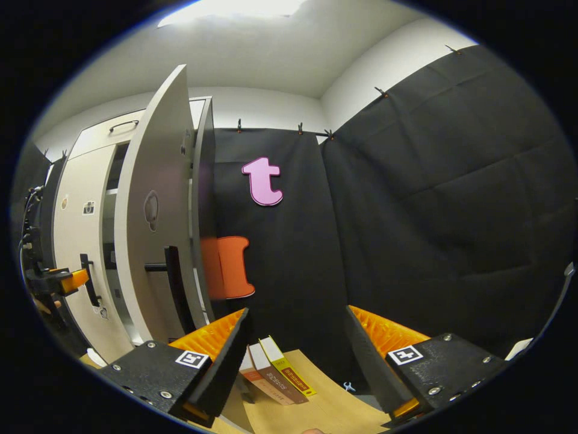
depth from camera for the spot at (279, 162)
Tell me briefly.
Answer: Along the camera's viewing axis, the spot at (279, 162) is 1122mm out.
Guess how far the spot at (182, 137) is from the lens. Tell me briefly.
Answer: From the viewpoint of this photo, the spot at (182, 137) is 328mm away.
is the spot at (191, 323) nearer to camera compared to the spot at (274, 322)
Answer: yes
